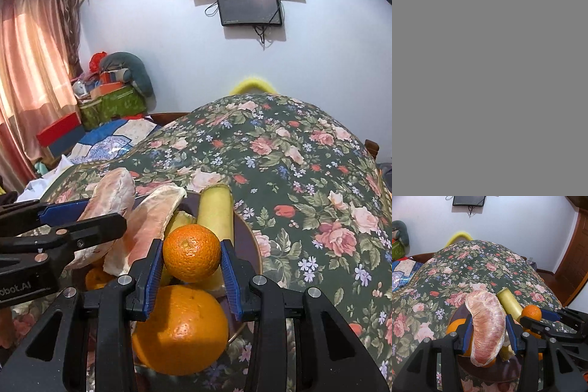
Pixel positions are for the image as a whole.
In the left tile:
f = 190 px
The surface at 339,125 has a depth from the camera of 362 millimetres.
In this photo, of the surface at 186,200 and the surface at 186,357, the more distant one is the surface at 186,200.
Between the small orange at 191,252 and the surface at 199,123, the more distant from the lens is the surface at 199,123.
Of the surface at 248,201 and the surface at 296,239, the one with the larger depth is the surface at 248,201.
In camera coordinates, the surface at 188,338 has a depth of 79 millimetres.
